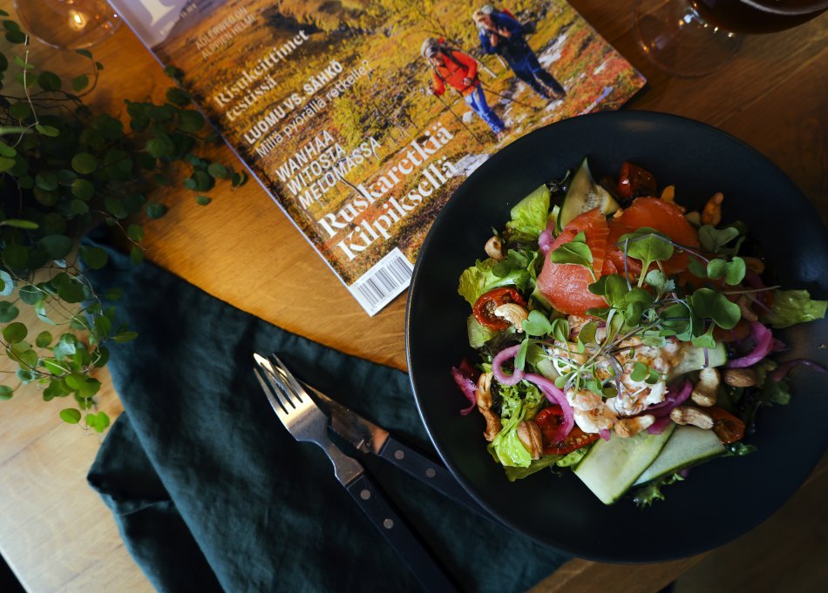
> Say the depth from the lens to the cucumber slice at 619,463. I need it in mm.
410 mm.
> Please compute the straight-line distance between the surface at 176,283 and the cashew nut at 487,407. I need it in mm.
The distance is about 203 mm.
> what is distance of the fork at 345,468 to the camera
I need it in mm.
Looks like 458 mm.
